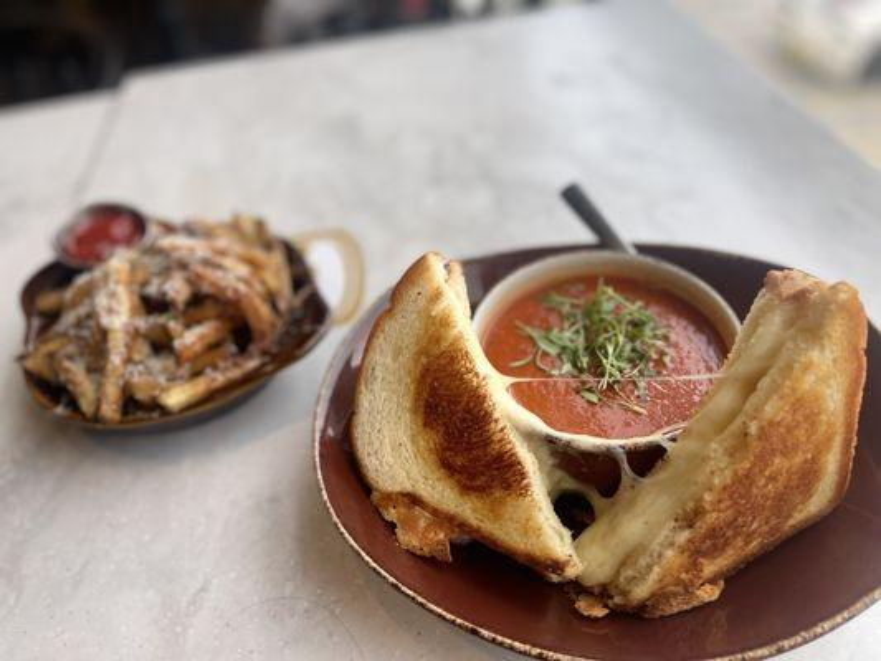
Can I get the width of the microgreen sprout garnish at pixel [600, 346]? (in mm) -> 64 mm.
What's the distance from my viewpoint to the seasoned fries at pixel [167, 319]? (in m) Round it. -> 0.56 m.
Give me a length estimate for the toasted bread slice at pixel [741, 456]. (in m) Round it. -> 0.14 m.
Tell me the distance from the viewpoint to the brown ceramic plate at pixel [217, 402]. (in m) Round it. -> 0.54 m.
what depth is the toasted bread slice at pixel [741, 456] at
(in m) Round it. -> 0.42 m.
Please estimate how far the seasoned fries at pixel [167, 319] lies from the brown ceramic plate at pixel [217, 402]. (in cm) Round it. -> 5 cm.
